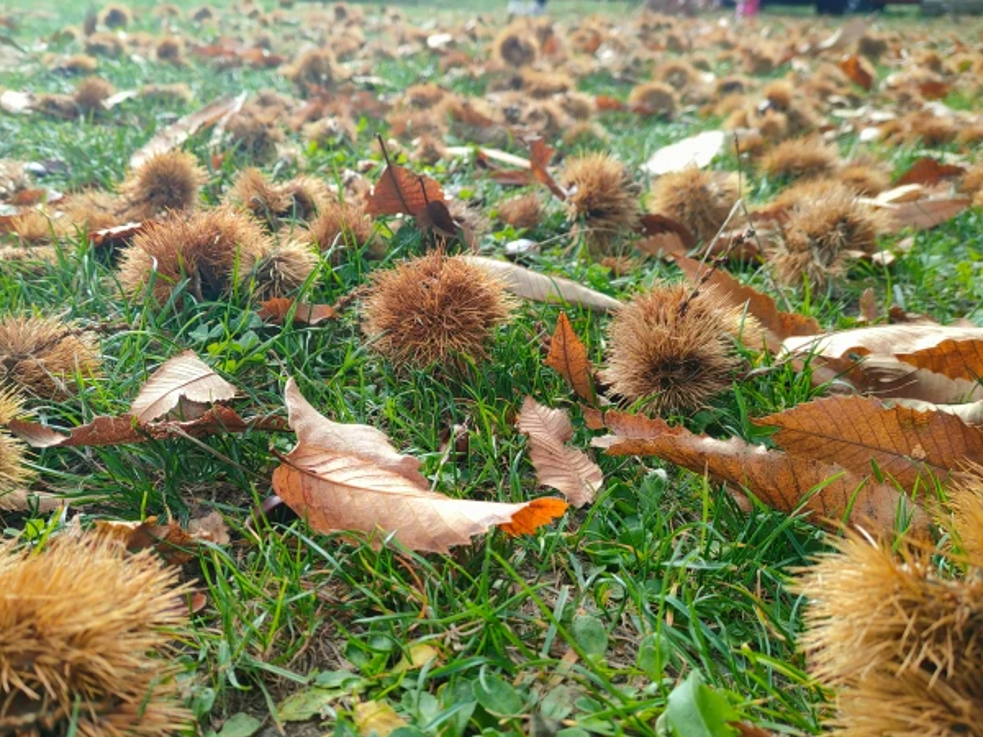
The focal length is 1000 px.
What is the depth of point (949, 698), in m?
0.221
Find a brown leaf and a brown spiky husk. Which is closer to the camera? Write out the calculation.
Brown leaf: pixel (761, 472), depth ≈ 33.4 cm
Brown spiky husk: pixel (36, 678), depth ≈ 23.5 cm
Comparison: 23.5 < 33.4
Answer: brown spiky husk
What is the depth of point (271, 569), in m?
0.321
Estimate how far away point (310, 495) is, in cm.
33.3
